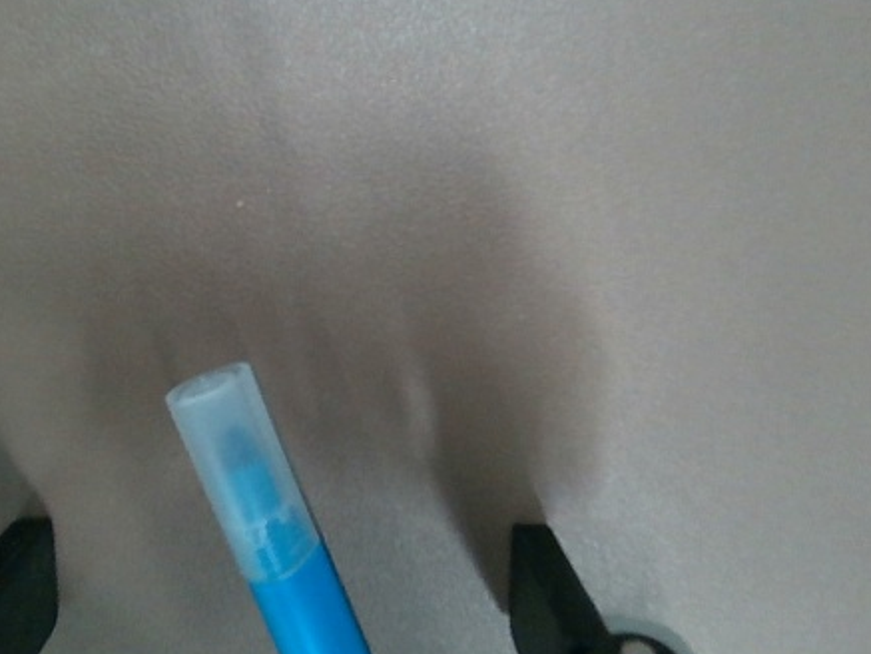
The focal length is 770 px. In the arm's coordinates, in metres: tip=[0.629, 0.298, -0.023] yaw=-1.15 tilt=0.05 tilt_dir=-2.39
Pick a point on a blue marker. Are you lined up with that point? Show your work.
Blue marker: pixel (216, 407)
Going straight down, the gripper lands at: (292, 543)
Error right in the image ≈ -0.012 m
Error up in the image ≈ 0.040 m
Image right, in the arm's axes = (cos(yaw), sin(yaw)) = (cos(-1.15), sin(-1.15)) = (0.408, -0.913)
Image up, in the arm's axes = (-sin(yaw), cos(yaw)) = (0.913, 0.408)
Move = error right × image right + error up × image up = -0.012 × (0.408, -0.913) + 0.040 × (0.913, 0.408) = (0.032, 0.027) m
Goal = tip + move = (0.629, 0.298) + (0.032, 0.027) = (0.661, 0.325) m
Length of the move = √(0.032² + 0.027²) = 0.042 m
Lined up (within 0.02 m)? 0.042 ≥ 0.02, so no
